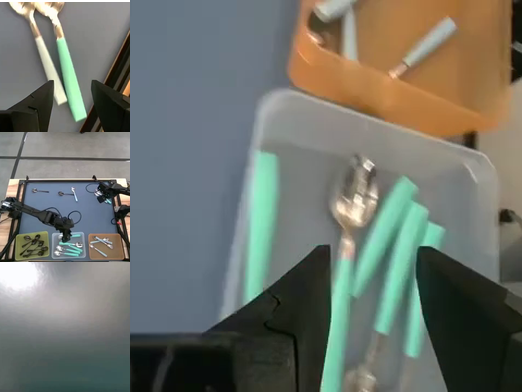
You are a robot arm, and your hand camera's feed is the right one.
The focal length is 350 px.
> Straight-line distance, gripper fingertips to the orange tray @ (429, 100)? (Unit: centimetres)
19.4 centimeters
